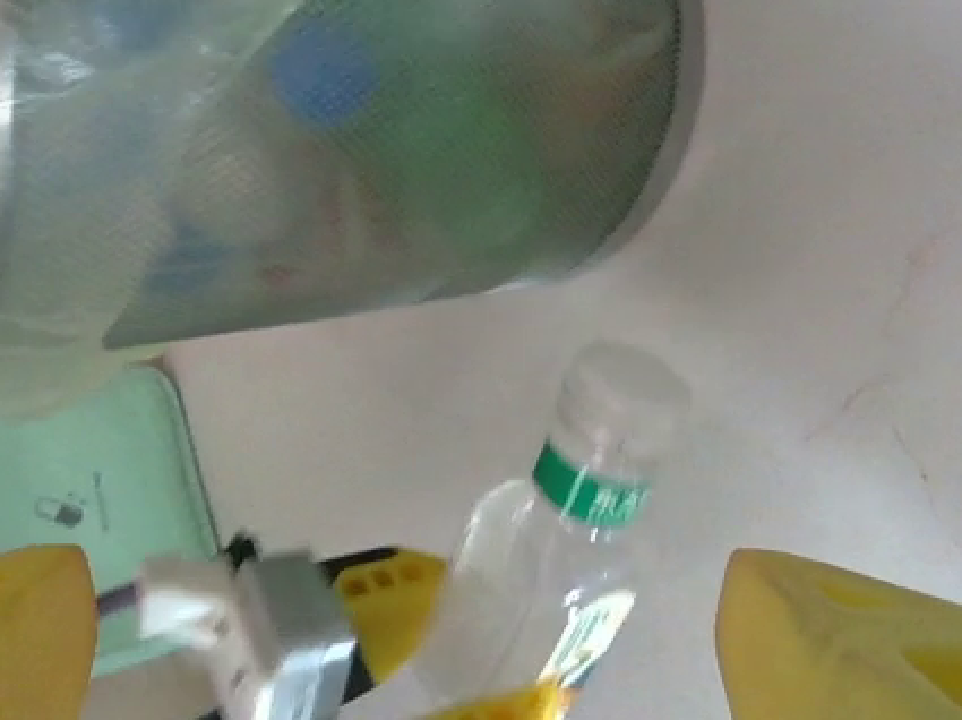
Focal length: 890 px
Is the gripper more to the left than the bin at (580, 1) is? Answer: yes
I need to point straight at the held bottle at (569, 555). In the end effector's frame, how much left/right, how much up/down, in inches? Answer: 2.2 to the right / 5.9 down
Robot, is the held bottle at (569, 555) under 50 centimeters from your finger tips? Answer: yes
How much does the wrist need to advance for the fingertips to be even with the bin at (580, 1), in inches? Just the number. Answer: 10.5
